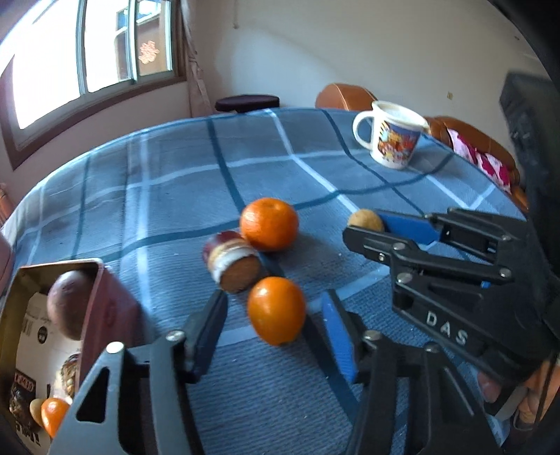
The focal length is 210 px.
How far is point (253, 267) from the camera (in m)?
0.140
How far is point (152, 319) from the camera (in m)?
0.125
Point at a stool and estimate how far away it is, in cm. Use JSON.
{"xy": [242, 103], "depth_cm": 156.5}
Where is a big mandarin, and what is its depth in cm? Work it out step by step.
Pixel: (269, 223)
Opposite edges: (239, 224), (298, 224)
Span in the image = 298 − 239 = 59 px
Physical span ≈ 4.5 cm
Distance = focal length × physical span / span in the image = 210 × 4.5 / 59 = 16.0 cm
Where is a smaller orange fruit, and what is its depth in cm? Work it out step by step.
Pixel: (275, 302)
Opposite edges: (247, 311), (305, 311)
Span in the image = 305 − 247 = 58 px
Physical span ≈ 3.2 cm
Distance = focal length × physical span / span in the image = 210 × 3.2 / 58 = 11.6 cm
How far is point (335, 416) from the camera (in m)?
0.087
